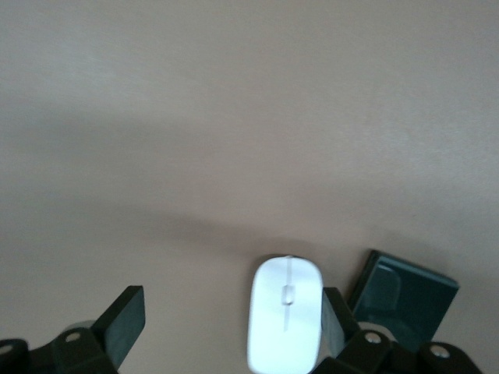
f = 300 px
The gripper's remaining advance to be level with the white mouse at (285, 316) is 2.8in.
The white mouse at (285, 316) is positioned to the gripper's right.
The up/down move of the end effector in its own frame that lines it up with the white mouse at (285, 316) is 1.7in down.
